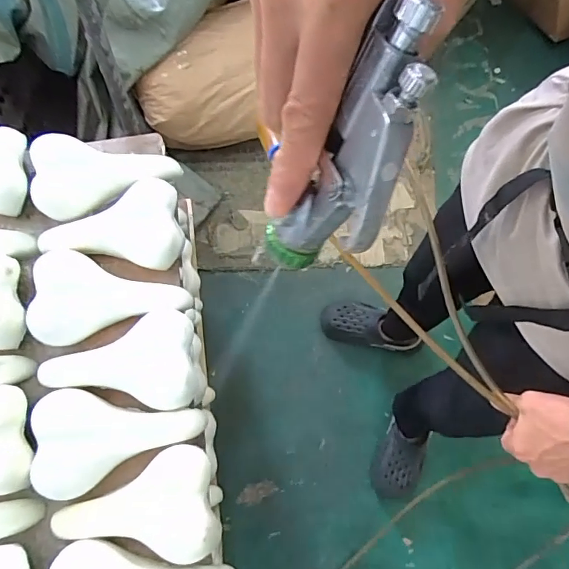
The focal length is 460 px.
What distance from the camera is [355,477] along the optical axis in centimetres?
123.6

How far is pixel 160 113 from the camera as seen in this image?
4.346ft

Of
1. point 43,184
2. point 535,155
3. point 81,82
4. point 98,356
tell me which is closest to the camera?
point 535,155

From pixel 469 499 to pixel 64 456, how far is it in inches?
40.79

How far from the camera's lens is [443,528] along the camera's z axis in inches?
47.27

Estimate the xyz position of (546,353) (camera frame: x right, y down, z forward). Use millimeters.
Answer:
(278, 74, 485)

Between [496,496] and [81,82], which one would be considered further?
[81,82]

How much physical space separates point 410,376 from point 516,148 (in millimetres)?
932

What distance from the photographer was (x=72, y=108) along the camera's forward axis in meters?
1.610

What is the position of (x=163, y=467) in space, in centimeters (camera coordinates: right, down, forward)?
(-18.9, 28.4, 71.2)

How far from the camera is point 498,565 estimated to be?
1.139 meters

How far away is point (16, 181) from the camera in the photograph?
85.7 centimetres

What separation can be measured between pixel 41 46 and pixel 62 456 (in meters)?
1.098

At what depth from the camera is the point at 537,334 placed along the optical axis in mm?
481

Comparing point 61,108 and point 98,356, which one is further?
point 61,108

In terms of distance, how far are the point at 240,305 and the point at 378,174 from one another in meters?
1.178

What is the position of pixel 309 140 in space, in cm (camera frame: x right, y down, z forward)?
(1.1, -6.1, 19.2)

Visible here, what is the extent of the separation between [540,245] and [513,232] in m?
0.037

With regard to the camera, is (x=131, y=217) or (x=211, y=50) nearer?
(x=131, y=217)

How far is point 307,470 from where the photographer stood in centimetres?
124.3

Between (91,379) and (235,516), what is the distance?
25.64 inches

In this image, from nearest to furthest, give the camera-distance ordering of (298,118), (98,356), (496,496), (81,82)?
(298,118)
(98,356)
(496,496)
(81,82)

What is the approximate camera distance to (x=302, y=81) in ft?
0.590
